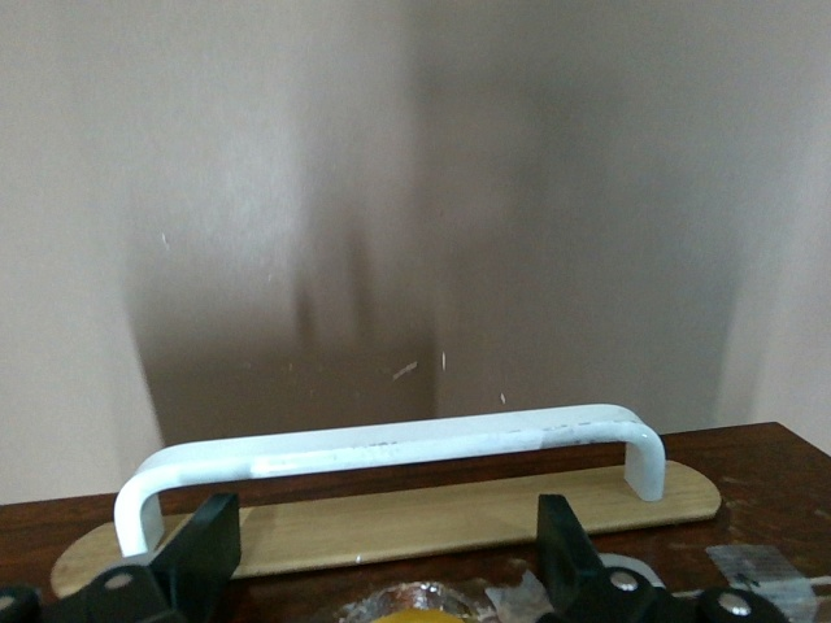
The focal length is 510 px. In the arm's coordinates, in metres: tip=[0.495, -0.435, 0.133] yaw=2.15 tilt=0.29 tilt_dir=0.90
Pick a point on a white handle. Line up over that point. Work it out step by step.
White handle: pixel (500, 434)
Spot straight below the gripper: (387, 507)
Offset right in the picture ~ 0.034 m
Offset up in the picture ~ 0.029 m
Picture right, in the arm's axes = (cos(yaw), sin(yaw)) = (cos(2.15), sin(2.15)) = (-0.547, 0.837)
Picture up, in the arm's axes = (-sin(yaw), cos(yaw)) = (-0.837, -0.547)
Move = offset right * picture right + offset up * picture up = 0.034 * (-0.547, 0.837) + 0.029 * (-0.837, -0.547) = (-0.043, 0.013) m
Goal = tip + move = (0.495, -0.435) + (-0.043, 0.013) = (0.452, -0.422) m
Length of the move = sqrt((-0.043)**2 + 0.013**2) = 0.045 m
Lined up already (within 0.02 m)? 0.045 >= 0.02, so no
